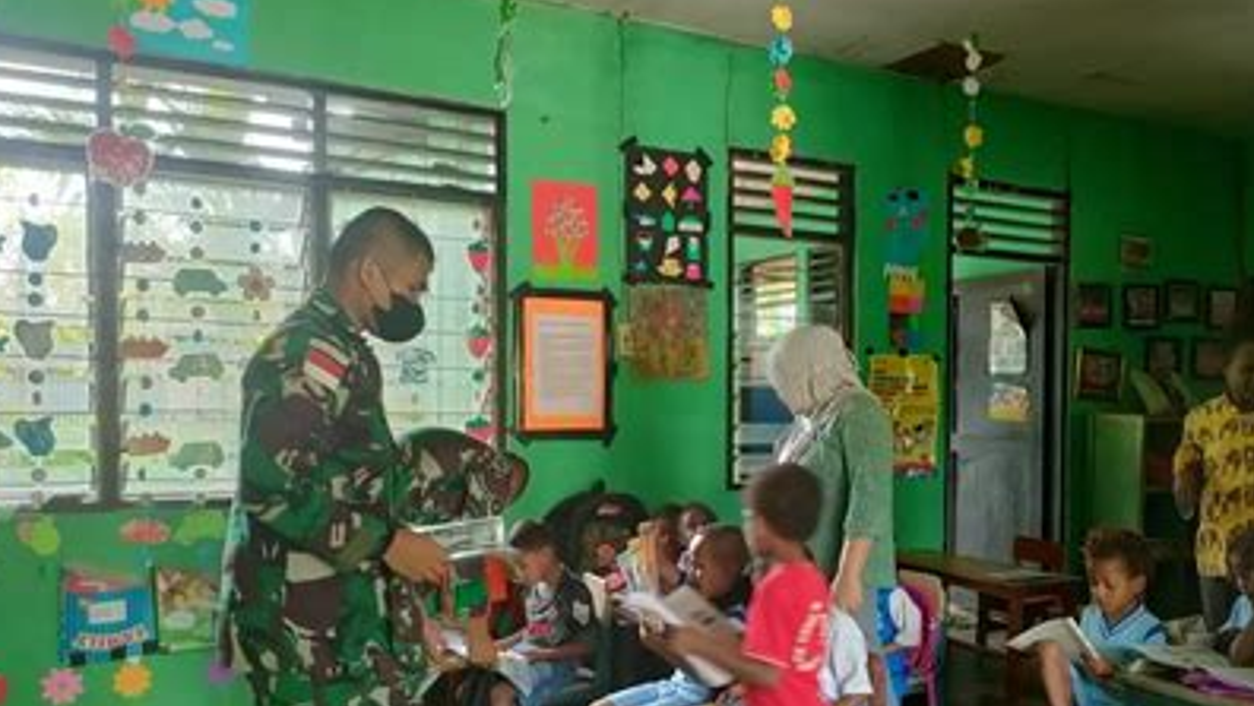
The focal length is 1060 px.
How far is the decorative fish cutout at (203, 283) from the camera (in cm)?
375.3
